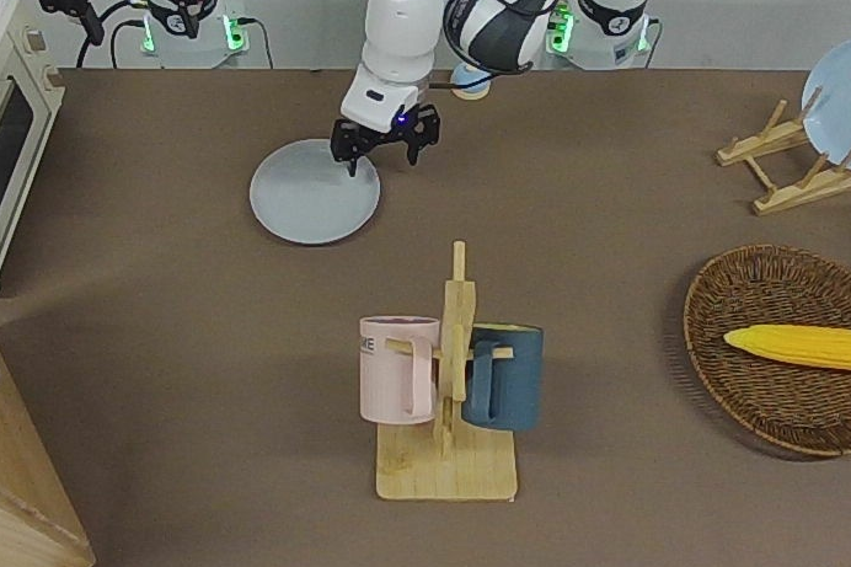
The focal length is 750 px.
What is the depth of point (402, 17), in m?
0.824
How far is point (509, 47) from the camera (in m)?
0.861
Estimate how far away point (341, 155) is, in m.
1.032
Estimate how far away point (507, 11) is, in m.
0.854
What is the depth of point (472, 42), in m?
0.879
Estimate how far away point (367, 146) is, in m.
1.026
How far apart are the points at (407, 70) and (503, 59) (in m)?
0.113
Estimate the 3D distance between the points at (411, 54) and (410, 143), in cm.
20.5
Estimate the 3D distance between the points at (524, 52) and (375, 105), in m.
0.186
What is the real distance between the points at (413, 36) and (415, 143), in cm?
23.5
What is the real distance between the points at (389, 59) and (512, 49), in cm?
14.3
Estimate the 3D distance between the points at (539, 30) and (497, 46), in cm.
5.8
